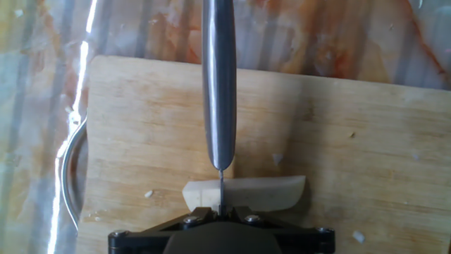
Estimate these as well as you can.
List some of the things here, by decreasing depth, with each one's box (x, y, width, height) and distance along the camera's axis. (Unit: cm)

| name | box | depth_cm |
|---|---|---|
| metal ring handle | [61, 115, 26, 116] | 31.7 |
| white vegetable piece | [352, 231, 13, 13] | 27.5 |
| wooden cutting board | [78, 56, 373, 197] | 26.8 |
| white vegetable piece | [183, 176, 122, 36] | 25.3 |

